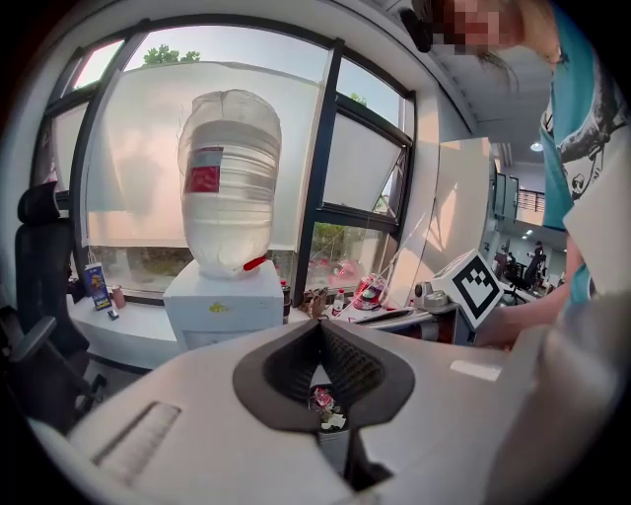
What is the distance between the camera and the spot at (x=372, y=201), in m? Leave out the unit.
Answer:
1.189
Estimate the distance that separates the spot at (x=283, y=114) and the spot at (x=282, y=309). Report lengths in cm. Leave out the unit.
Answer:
105.9
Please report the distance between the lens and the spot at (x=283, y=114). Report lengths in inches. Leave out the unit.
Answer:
28.3
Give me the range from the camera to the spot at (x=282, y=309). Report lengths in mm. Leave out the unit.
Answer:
363
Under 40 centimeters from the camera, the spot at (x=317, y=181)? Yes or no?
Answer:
No
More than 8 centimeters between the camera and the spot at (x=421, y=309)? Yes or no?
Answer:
Yes
